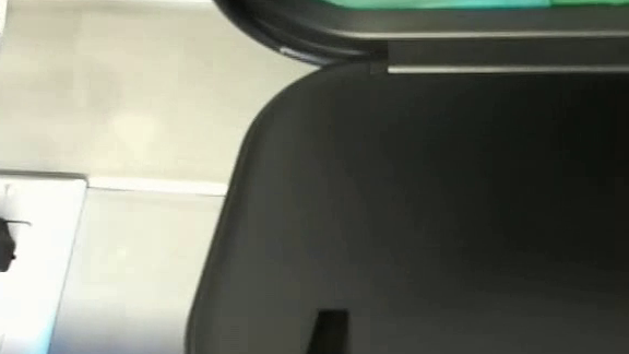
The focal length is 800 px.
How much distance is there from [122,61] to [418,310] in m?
0.273

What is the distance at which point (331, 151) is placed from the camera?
219 millimetres

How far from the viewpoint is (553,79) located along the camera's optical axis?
21.2cm

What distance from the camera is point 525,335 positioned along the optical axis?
17.6 cm

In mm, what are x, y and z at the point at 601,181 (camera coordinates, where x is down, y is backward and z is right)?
(1, -192, 70)

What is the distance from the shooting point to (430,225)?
0.199 metres

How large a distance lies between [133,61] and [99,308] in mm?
124

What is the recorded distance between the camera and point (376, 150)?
0.707 ft

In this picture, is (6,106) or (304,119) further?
(6,106)

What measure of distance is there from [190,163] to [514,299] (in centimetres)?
23.4

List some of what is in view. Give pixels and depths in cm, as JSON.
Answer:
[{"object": "open dark lid", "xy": [525, 190], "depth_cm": 19.6}]

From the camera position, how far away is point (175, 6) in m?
0.422

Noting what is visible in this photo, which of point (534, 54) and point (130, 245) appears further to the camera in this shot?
point (130, 245)

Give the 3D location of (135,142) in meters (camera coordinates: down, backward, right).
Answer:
(-0.015, -0.399, -0.084)

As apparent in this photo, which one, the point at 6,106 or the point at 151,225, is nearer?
the point at 151,225

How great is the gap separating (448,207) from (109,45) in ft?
0.883

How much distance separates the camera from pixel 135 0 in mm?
429

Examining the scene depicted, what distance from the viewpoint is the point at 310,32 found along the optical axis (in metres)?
0.229
